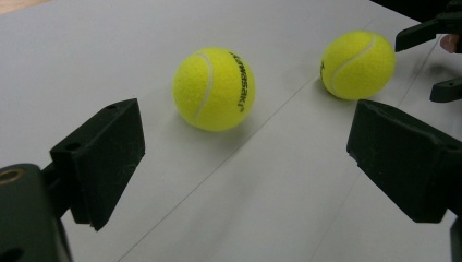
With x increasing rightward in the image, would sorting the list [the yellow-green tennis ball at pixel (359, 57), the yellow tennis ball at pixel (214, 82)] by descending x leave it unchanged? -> Yes
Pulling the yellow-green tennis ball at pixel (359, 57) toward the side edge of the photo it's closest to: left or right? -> Right
